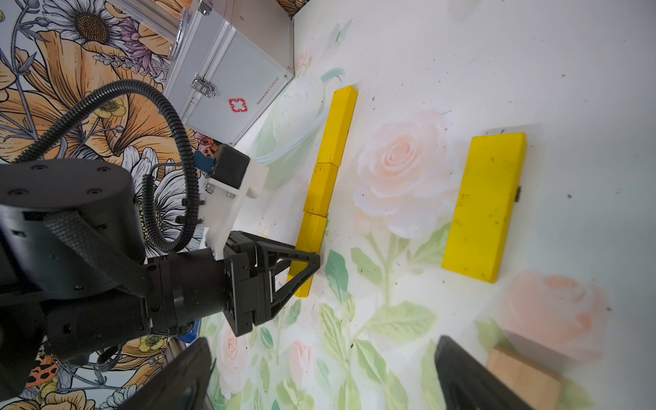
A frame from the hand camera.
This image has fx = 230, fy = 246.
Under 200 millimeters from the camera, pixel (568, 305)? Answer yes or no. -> Yes
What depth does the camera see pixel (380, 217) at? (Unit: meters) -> 0.224 meters
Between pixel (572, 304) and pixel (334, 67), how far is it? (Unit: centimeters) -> 35.2 centimeters
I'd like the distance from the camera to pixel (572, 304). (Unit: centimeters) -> 12.5 centimeters
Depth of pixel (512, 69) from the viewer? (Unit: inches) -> 6.8 inches
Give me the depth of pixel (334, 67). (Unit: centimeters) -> 34.2 centimeters
